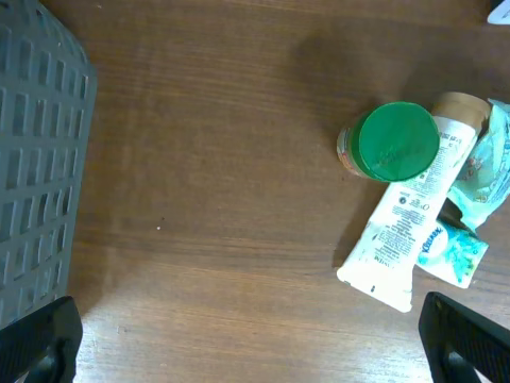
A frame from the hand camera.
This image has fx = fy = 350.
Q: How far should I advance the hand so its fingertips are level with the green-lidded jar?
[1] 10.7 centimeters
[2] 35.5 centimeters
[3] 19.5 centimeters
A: 3
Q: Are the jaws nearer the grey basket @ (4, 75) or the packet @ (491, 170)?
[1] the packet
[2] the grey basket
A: 2
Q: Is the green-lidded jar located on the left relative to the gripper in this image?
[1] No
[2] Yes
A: 1
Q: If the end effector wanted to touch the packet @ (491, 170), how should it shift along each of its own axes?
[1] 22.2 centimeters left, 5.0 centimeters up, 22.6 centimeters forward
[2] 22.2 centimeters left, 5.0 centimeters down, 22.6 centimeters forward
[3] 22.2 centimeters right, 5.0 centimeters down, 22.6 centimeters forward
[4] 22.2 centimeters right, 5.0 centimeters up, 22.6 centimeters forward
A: 3
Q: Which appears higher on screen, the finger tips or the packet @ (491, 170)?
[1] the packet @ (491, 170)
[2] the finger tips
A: 1
